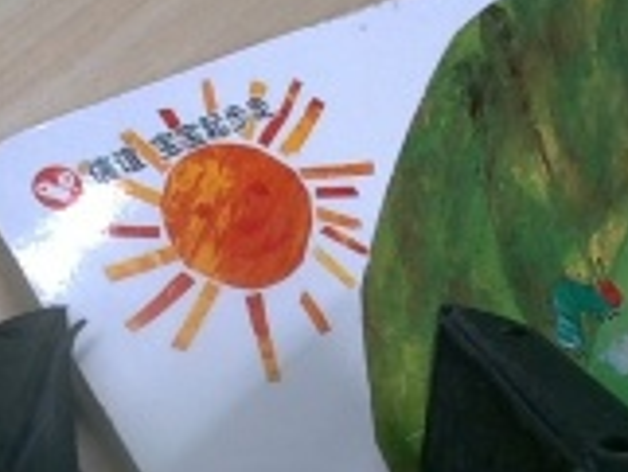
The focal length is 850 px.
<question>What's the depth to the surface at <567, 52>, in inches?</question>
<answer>6.2 in from the camera.</answer>
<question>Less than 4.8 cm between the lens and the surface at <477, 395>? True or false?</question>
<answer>False</answer>
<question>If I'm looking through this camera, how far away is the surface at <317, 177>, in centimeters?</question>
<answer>Maybe 11.7 cm.</answer>
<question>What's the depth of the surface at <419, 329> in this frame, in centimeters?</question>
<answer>The depth is 10.7 cm.</answer>
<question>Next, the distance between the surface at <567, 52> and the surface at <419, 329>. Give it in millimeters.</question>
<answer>roughly 72 mm</answer>
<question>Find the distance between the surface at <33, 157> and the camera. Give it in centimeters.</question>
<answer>Maybe 10.1 cm.</answer>
